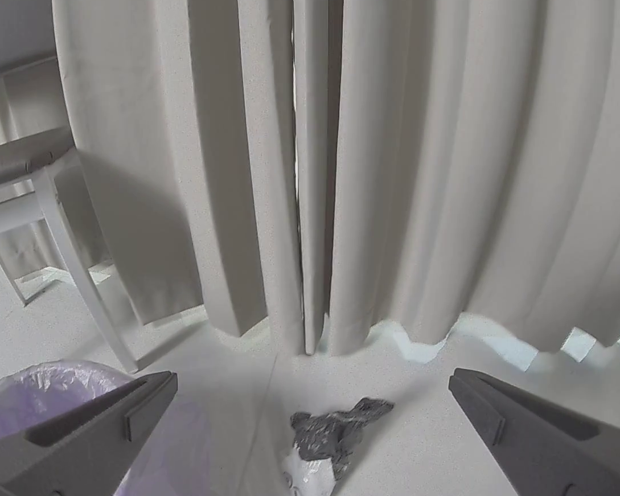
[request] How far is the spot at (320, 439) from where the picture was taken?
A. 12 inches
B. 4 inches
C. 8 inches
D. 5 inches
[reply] A.
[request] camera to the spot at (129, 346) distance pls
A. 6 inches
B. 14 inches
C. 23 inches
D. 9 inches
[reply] C.
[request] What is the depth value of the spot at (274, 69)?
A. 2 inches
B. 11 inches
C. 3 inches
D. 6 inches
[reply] B.
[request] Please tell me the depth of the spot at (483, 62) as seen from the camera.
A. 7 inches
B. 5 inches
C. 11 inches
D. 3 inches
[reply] C.
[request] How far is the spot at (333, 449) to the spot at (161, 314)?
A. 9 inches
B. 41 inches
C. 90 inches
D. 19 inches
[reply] D.
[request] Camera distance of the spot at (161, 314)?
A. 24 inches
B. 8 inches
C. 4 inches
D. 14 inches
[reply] A.
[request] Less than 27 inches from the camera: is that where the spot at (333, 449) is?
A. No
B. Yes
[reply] B.
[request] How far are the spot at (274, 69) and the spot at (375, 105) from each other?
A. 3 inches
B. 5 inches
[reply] B.
